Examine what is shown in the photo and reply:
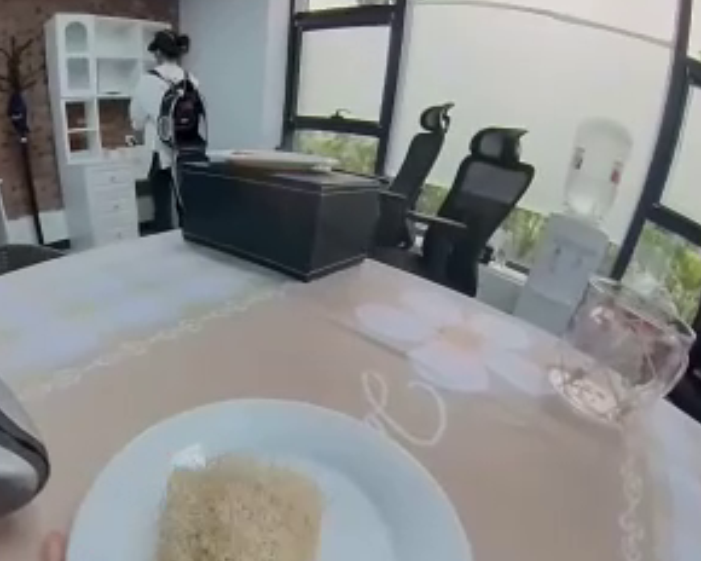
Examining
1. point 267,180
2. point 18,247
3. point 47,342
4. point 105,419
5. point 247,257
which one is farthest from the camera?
point 18,247

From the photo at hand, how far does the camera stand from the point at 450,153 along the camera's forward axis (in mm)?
2549

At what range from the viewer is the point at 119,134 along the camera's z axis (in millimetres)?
2633

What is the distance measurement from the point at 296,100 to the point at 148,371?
3199 mm

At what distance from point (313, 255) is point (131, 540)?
0.979 ft

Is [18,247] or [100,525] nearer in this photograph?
[100,525]

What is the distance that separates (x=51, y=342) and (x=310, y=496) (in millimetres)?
224

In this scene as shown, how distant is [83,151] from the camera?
2.419m

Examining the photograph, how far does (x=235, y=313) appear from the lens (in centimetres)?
28.7

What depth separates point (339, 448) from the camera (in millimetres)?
160

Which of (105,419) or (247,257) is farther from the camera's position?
(247,257)

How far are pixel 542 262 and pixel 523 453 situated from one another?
189.0 centimetres

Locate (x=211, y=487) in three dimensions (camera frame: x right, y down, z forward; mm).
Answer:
(-39, 60, 89)

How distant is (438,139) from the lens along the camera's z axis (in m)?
2.053

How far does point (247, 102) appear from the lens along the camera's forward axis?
2.894 metres

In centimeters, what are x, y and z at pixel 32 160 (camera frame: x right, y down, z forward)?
(-222.5, -109.1, 215.2)

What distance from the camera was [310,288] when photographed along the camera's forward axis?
360 millimetres

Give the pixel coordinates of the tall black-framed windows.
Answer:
(557, 88)
